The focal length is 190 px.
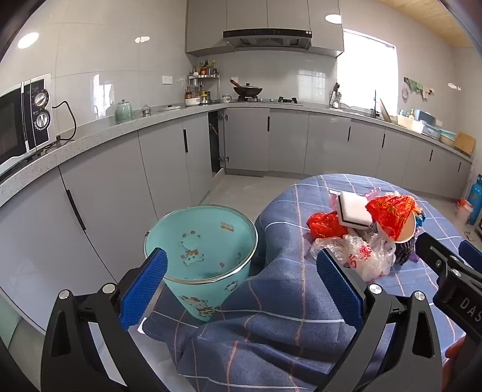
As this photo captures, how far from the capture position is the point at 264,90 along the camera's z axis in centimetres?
198.0

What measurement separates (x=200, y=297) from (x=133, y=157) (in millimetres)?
631

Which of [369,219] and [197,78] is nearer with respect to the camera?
[369,219]

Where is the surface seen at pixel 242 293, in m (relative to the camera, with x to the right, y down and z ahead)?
(0.002, 0.155, 0.277)

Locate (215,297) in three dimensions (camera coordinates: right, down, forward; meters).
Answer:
(-0.045, 0.172, 0.292)

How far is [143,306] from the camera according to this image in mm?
69

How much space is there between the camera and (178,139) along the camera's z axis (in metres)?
0.992

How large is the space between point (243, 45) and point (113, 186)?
216.8 centimetres

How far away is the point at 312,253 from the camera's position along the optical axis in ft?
0.848

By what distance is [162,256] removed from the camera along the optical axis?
0.100 meters

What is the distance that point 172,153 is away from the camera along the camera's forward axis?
954 mm

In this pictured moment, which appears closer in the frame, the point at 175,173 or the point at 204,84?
the point at 175,173

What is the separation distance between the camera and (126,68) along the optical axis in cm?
96.2

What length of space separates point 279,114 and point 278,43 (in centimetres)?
99.9

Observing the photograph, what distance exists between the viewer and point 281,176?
194.9 centimetres

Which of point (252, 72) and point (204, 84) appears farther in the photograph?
point (204, 84)

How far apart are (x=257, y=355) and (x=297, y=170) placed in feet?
6.036
